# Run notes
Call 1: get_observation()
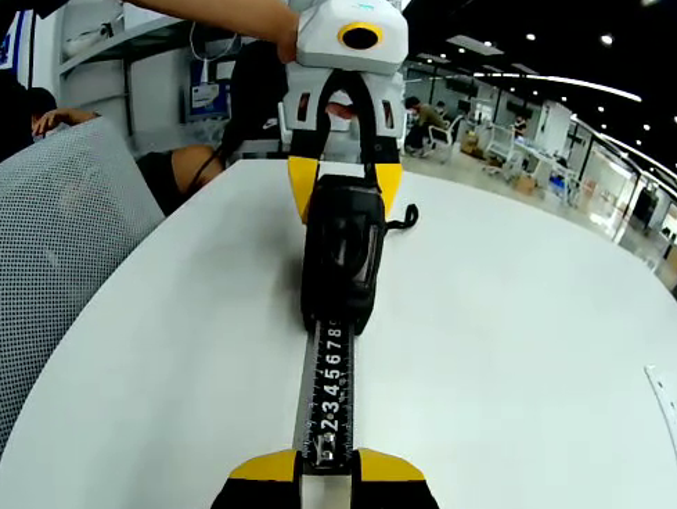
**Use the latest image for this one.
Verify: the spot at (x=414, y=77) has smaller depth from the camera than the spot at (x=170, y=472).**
no

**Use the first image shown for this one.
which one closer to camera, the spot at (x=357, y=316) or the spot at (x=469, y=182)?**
the spot at (x=357, y=316)

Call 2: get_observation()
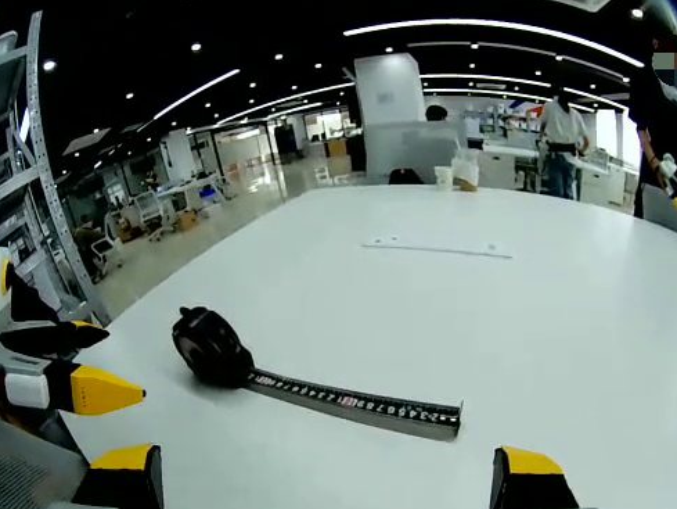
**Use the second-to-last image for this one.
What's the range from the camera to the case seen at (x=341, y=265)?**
around 161mm

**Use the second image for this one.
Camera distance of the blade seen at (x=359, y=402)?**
around 240mm

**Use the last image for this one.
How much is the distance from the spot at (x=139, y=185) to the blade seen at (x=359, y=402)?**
around 6292mm

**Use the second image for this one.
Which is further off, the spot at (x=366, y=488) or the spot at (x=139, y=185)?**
the spot at (x=139, y=185)

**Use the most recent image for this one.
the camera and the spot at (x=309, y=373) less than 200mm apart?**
no

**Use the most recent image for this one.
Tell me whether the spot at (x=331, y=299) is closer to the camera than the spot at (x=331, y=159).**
yes

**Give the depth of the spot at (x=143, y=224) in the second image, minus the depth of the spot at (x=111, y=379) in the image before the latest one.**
4065mm

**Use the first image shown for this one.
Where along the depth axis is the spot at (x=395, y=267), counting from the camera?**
around 258mm

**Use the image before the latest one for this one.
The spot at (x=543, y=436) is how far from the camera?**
around 127mm

